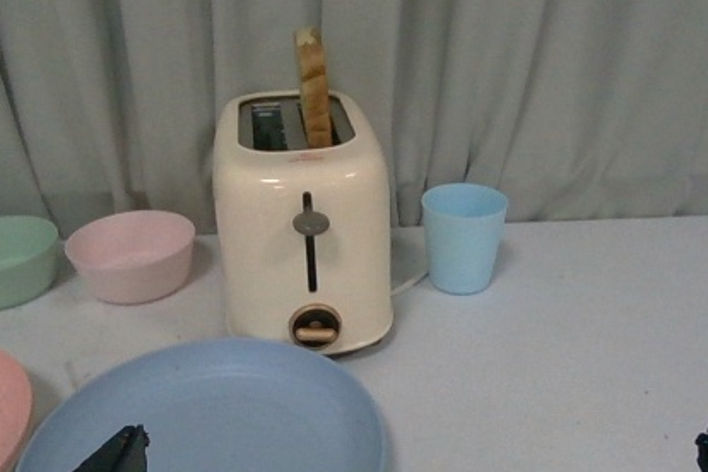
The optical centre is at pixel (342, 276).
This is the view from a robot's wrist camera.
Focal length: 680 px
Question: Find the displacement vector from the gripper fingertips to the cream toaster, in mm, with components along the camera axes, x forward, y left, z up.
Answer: 371, 36, 69

